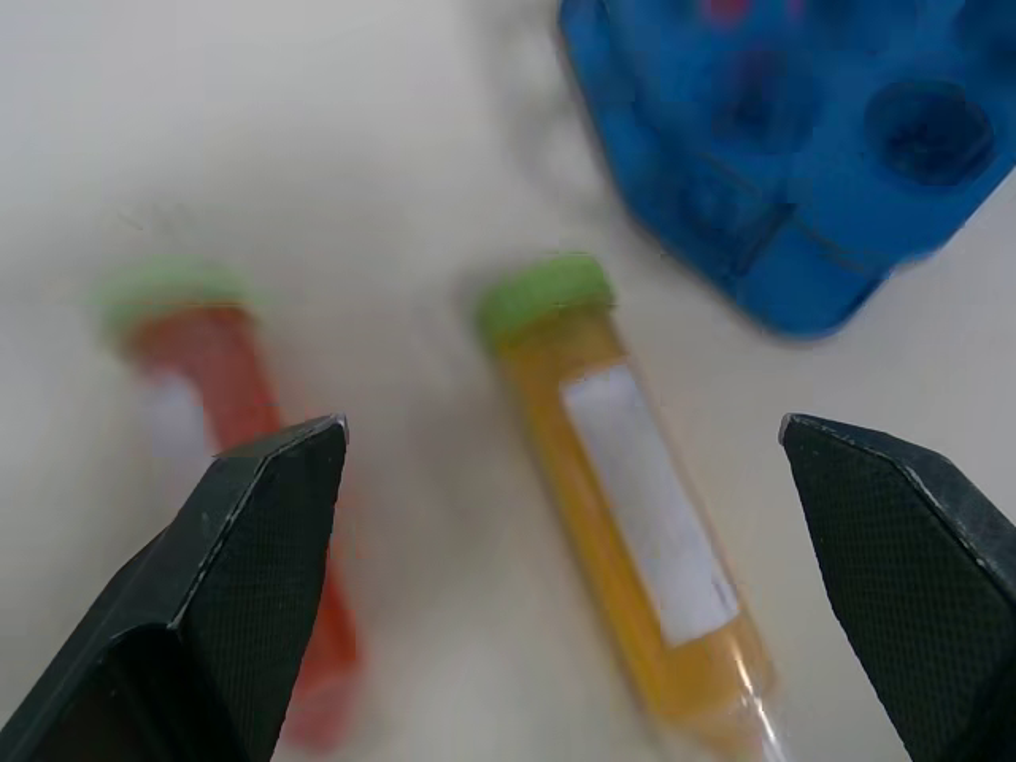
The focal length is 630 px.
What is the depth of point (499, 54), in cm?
20.1
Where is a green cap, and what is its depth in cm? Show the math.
Position in the image: (569, 281)
Edge pixels: (477, 316), (605, 274)
Size in pixels = sqrt((605 - 477)^2 + (316 - 274)^2) = 135 px
True size ≈ 3.2 cm
Depth = focal length * true size / size in pixels = 630 * 3.2 / 135 = 14.9 cm
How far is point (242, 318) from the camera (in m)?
0.153
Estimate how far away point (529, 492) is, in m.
0.158
